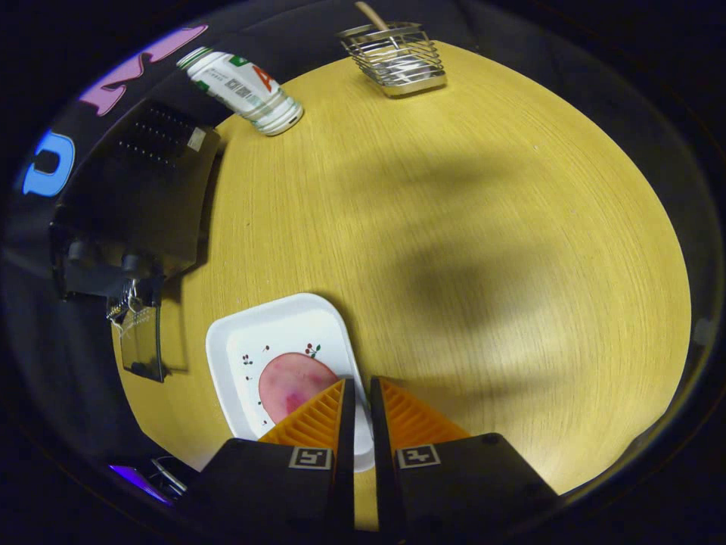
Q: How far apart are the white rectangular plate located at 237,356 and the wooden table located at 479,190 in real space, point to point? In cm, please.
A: 25.0
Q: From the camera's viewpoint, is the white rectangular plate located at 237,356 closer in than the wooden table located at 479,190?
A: no
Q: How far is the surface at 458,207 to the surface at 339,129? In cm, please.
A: 15.6
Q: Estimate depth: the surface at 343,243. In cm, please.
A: 17.7
